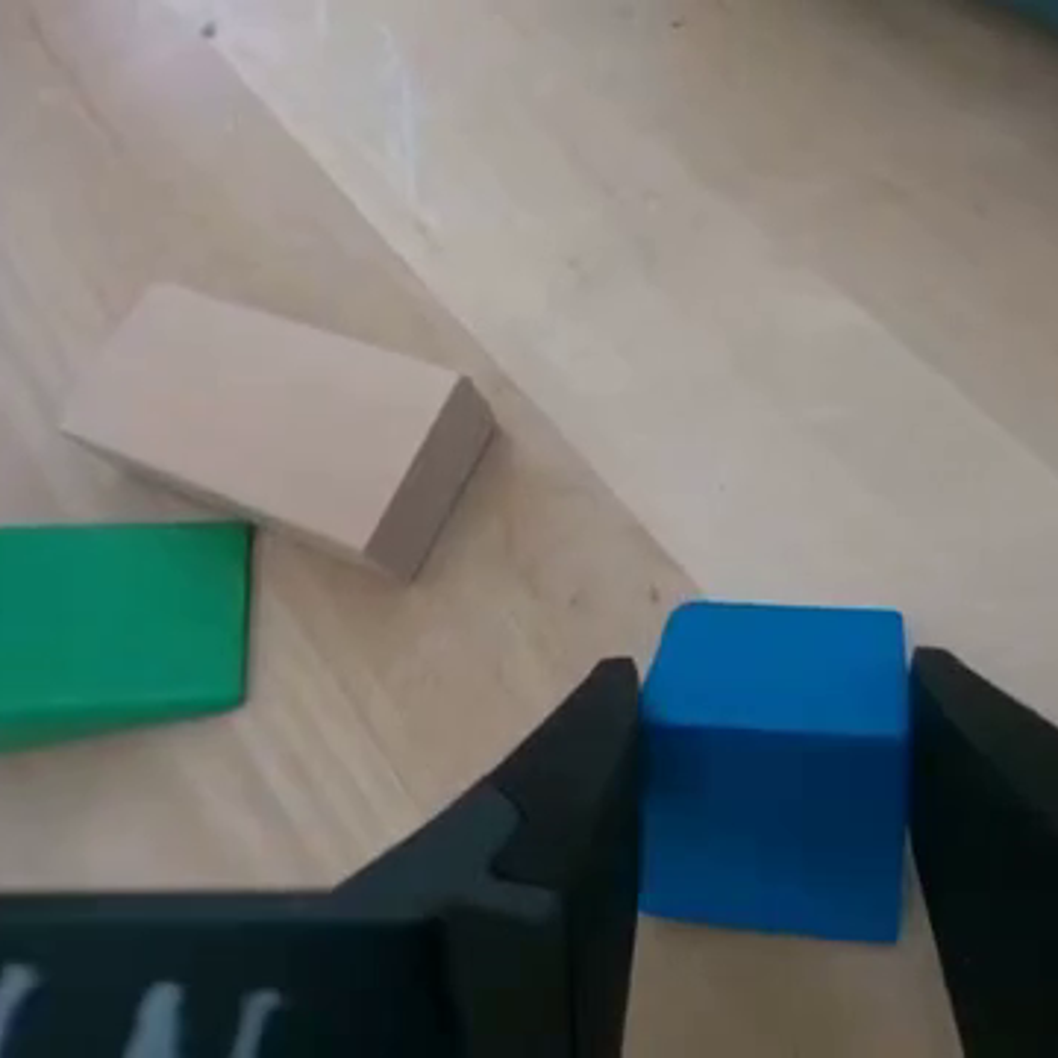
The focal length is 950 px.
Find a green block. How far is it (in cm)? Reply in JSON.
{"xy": [1, 648], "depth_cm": 12.9}
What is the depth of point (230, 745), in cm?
13.4
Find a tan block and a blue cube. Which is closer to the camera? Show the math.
Tan block: at (277, 427), depth ≈ 13.7 cm
Blue cube: at (774, 768), depth ≈ 10.0 cm
Comparison: 10.0 < 13.7
Closer: blue cube
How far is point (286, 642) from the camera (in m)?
0.138
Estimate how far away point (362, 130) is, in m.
0.175
